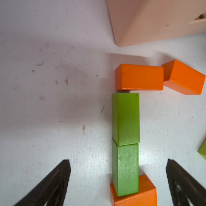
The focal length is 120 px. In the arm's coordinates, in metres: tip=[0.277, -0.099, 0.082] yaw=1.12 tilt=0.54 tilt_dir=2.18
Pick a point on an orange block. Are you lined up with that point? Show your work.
Orange block: pixel (138, 77)
Where the gripper would land: (102, 138)
Offset right in the picture ≈ 0.040 m
Offset up in the picture ≈ 0.078 m
Picture right, in the arm's axes = (cos(yaw), sin(yaw)) = (cos(1.12), sin(1.12)) = (0.436, 0.900)
Picture up, in the arm's axes = (-sin(yaw), cos(yaw)) = (-0.900, 0.436)
Move = offset right × picture right + offset up × picture up = 0.040 × (0.436, 0.900) + 0.078 × (-0.900, 0.436) = (-0.053, 0.070) m
New position = tip + move = (0.277, -0.099) + (-0.053, 0.070) = (0.224, -0.029) m
Distance to move = √((-0.053)² + 0.070²) = 0.088 m
Lined up (within 0.02 m)? 0.088 ≥ 0.02, so no
